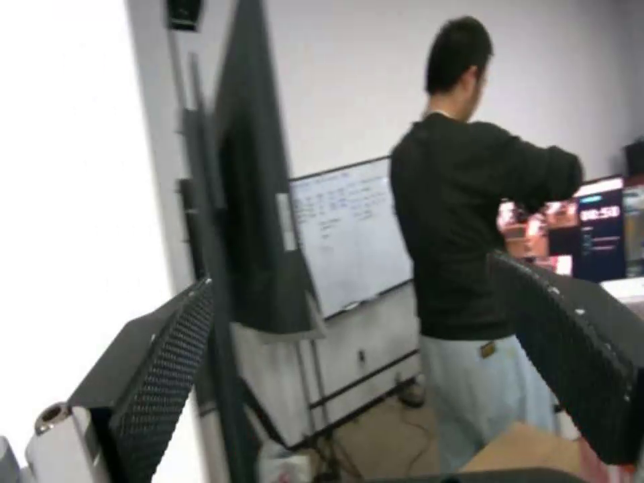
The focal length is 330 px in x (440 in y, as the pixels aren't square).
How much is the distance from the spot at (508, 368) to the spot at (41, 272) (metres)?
Around 1.100 m.
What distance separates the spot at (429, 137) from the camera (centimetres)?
Around 101.2 cm.
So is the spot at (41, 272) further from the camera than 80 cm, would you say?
Nope.
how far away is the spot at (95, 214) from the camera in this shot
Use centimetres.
Around 48.3 cm.
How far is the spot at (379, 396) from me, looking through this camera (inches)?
Around 113.3 in.
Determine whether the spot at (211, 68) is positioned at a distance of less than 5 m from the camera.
Yep.
